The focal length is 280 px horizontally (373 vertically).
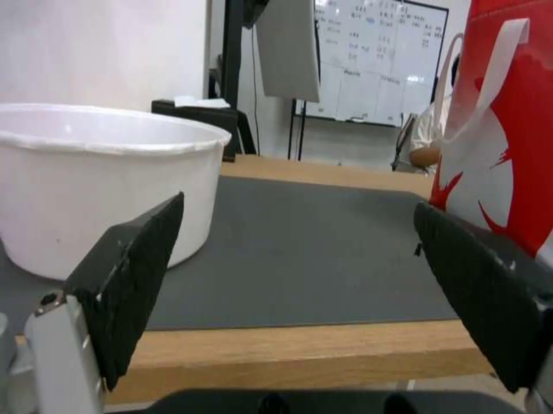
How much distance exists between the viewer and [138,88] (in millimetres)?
724

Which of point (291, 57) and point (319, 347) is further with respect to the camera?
point (291, 57)

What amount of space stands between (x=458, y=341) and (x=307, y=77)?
167.4cm

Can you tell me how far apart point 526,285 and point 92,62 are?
0.86 m

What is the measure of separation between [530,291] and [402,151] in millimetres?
2316

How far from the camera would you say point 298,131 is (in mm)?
2962

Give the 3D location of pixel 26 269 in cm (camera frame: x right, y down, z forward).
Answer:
(-21.4, 4.0, 23.6)

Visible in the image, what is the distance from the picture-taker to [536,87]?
0.34 metres

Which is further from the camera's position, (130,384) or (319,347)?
(319,347)

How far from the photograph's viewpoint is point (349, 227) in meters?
0.42

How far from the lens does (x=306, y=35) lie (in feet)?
5.38

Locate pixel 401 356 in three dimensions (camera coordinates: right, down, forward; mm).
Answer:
(106, 94, 233)

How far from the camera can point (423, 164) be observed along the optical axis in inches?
75.68

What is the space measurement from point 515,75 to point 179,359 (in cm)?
46.4

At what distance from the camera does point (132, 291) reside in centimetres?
8.4

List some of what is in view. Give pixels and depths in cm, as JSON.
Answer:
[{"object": "bowl", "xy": [109, 179], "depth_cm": 20.0}, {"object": "bag", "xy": [501, 127], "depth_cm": 37.9}]

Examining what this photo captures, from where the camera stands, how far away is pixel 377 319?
253mm
